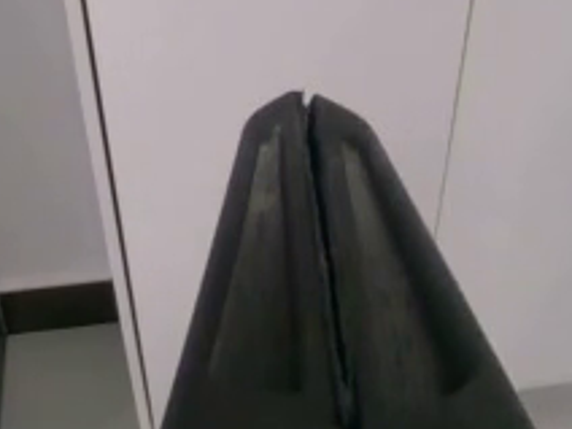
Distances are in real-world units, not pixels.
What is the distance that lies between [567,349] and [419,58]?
36.7 centimetres

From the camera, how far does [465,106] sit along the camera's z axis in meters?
0.582

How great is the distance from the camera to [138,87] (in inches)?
20.69

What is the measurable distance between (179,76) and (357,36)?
111mm

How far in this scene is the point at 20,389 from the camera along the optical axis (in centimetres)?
95.0

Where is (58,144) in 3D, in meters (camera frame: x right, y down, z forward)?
(-0.227, -0.070, 0.856)

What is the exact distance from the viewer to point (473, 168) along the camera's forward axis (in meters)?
0.620

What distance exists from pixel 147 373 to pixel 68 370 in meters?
0.281

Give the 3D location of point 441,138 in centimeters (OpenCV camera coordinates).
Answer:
(10.4, -5.1, 59.6)

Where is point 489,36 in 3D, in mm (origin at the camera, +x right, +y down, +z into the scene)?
(126, -111, 548)

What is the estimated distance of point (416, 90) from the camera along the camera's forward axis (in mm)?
565

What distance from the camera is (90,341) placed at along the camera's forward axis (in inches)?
39.17

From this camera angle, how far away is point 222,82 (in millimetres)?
535

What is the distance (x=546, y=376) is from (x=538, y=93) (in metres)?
0.327

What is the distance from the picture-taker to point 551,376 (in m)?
0.814

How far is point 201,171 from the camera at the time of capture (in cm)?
57.8

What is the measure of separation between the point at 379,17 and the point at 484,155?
0.144 meters
